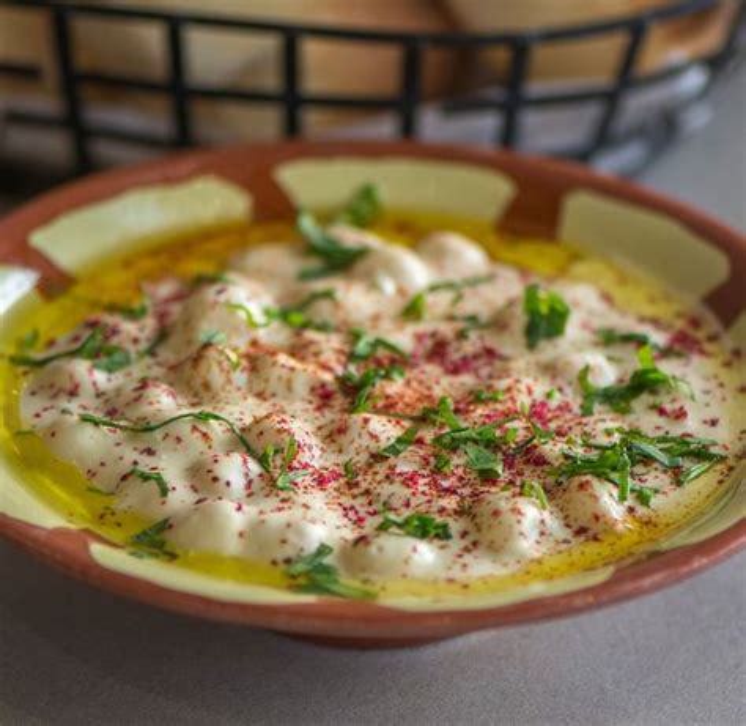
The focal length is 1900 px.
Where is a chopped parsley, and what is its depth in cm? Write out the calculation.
Location: (172, 421)
Endpoints: (79, 416), (244, 437)
Apparent size = √((244 - 79)² + (437 - 416)²) = 166 px
Actual size ≈ 3.8 cm
Distance from the camera = focal length · actual size / apparent size = 1900 · 3.8 / 166 = 43.5 cm
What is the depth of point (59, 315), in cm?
49.2
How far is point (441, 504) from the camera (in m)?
0.415
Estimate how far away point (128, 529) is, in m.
0.409
